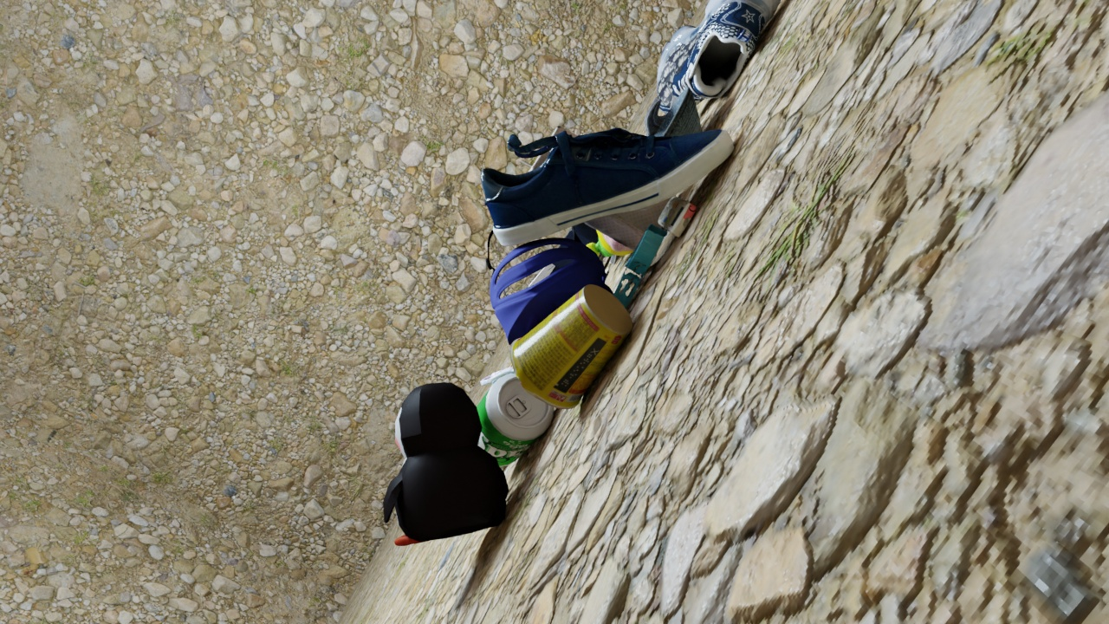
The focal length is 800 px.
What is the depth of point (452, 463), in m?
0.87
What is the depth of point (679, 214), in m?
0.89
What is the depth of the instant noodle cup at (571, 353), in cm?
85.4
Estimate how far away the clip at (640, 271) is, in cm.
89.9
